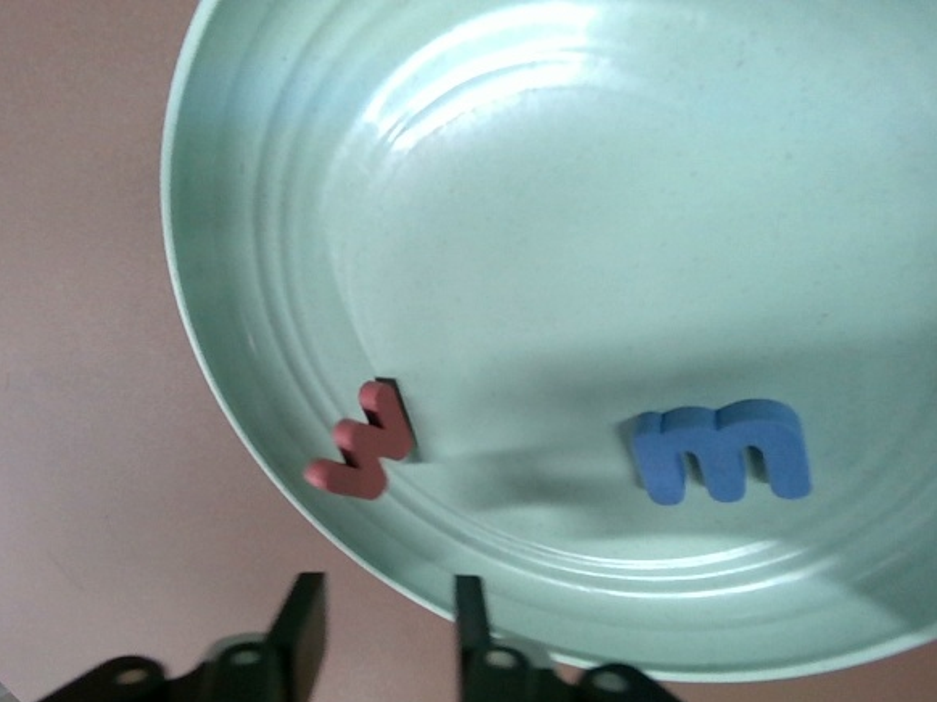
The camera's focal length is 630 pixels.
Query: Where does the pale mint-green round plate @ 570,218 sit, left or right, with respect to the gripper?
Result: Right.
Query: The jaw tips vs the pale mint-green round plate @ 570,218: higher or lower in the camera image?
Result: Lower.
